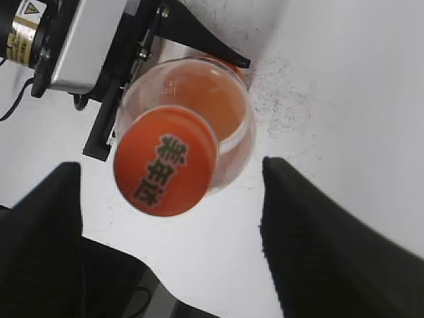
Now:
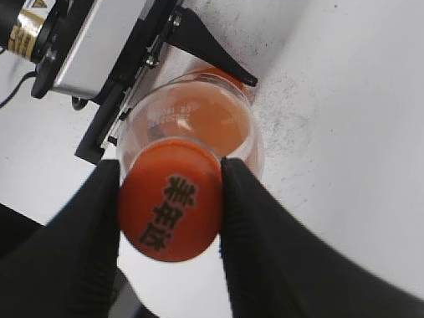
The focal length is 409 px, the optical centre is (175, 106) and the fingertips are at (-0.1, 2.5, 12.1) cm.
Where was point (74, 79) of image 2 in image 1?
[69, 73]
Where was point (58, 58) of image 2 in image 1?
[52, 55]
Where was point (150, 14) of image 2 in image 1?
[140, 10]
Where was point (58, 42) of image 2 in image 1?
[51, 41]
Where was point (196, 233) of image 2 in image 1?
[187, 189]
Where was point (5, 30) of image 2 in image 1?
[2, 39]
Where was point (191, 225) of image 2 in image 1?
[183, 182]
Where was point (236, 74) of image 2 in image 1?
[228, 57]
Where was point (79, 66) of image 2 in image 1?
[72, 61]
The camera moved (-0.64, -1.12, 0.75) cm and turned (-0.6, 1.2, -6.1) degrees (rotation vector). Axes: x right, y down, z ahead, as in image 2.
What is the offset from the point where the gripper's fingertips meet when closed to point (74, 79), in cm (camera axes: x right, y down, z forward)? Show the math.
Match in image 1: (69, 73)
Lens distortion: small
Without the rotation = (69, 73) rotated by (0.6, -1.2, 6.1) degrees = (64, 57)
Disparity in y = 57 - 79 = -22 px
Pixels from centre = 57 - 106 = -49 px
Depth = (focal length * move down - pixels from centre * move ahead) / disparity = (409 * (-1.12) - (-49) * 0.75) / (-22) = (-458.08 - (-36.75)) / (-22) = -421.33 / (-22) = 19.2 cm
Right of the camera = (x - centre x) * depth / focal length = (74 - 175) * 19.2 / 409 = -4.7 cm
Down from the camera = (y - centre y) * depth / focal length = (79 - 106) * 19.2 / 409 = -1.3 cm
From the fingertips = (right, down, depth) - fingertips = (-4.7, -1.3, 19.2) - (-0.1, 2.5, 12.1) = (-4.6, -3.8, 7.1) cm
Would closing now pinch that exact spot? no
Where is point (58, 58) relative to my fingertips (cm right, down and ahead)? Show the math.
Match in image 1: (52, 55)
Lens distortion: small
Without the rotation = (52, 55) rotated by (0.6, -1.2, 6.1) degrees = (49, 37)
Disparity in y = 37 - 58 = -21 px
Pixels from centre = 37 - 106 = -69 px
Depth = (focal length * move down - pixels from centre * move ahead) / disparity = (409 * (-1.12) - (-69) * 0.75) / (-21) = (-458.08 - (-51.75)) / (-21) = -406.33 / (-21) = 19.3 cm
Right of the camera = (x - centre x) * depth / focal length = (58 - 175) * 19.3 / 409 = -5.5 cm
Down from the camera = (y - centre y) * depth / focal length = (58 - 106) * 19.3 / 409 = -2.3 cm
From the fingertips = (right, down, depth) - fingertips = (-5.5, -2.3, 19.3) - (-0.1, 2.5, 12.1) = (-5.4, -4.8, 7.2) cm
Would closing now pinch that exact spot? no
